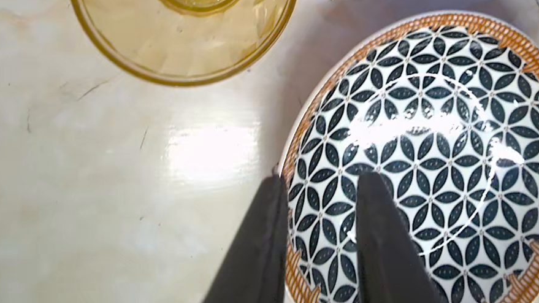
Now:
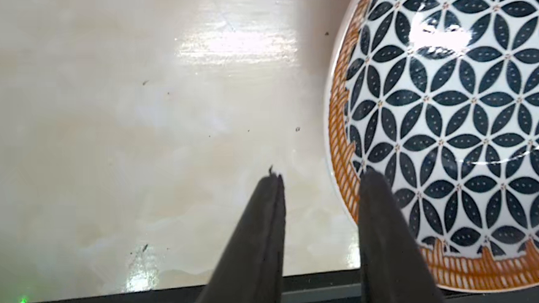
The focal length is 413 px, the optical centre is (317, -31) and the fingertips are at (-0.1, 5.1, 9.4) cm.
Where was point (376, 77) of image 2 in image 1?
[315, 195]
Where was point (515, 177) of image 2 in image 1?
[437, 266]
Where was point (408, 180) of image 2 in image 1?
[349, 276]
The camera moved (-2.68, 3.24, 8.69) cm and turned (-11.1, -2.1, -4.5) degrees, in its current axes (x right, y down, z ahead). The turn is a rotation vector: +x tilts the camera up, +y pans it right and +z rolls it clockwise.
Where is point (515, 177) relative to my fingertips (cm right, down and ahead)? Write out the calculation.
Match in image 1: (437, 266)
Lens distortion: small
Corrected for the turn = (437, 266) rotated by (11.1, 2.1, 4.5) degrees = (421, 168)
Disparity in x = 421 - 515 = -94 px
Pixels from centre = 421 - 317 = 104 px
Depth = (focal length * move right - pixels from centre * move ahead) / disparity = (413 * (-2.68) - 104 * 8.69) / (-94) = (-1106.84 - 903.76) / (-94) = -2010.6 / (-94) = 21.4 cm
Right of the camera ≈ 10.3 cm
Down from the camera ≈ 10.1 cm
Offset = (right, down, depth) - fingertips = (10.3, 10.1, 21.4) - (-0.1, 5.1, 9.4) = (10.4, 5.0, 12.0) cm
If I closed now, would that point be between the fingertips? no
